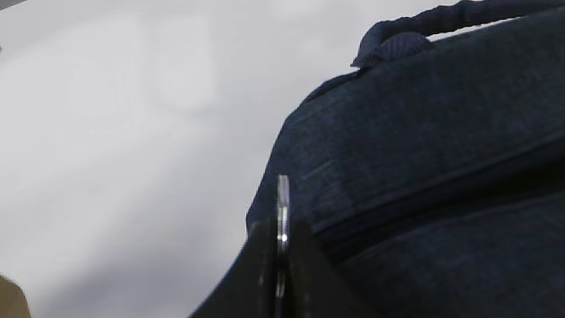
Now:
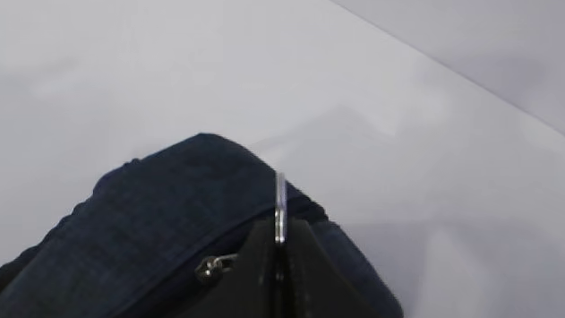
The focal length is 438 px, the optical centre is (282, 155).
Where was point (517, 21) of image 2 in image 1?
out of view
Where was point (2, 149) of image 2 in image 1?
[235, 102]
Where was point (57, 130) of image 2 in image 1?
[280, 94]
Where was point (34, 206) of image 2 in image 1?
[261, 147]
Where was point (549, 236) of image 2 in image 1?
out of view
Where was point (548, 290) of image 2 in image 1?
out of view
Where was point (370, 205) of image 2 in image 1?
out of view
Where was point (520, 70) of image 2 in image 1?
out of view
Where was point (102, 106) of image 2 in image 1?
[317, 80]
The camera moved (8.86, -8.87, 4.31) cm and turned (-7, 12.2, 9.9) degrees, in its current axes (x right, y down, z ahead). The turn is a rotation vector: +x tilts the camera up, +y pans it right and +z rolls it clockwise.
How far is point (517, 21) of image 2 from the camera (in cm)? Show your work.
In image 1: out of view, so can't triangulate
Depth ≈ 34.3 cm
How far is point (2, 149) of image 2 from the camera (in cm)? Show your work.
In image 1: (235, 102)
Lens distortion: small
Corrected for the turn = (235, 102) rotated by (7, -12.2, -9.9) degrees = (121, 61)
Parallax in x = 121 − 2 = 119 px
Pixels from centre = 121 − 282 = -161 px
Depth = (focal length × move right − pixels from centre × move ahead) / parallax = (438 × 8.86 − (-161) × 4.31) / 119 = (3880.68 − (-693.91)) / 119 = 4574.59 / 119 = 38.4 cm
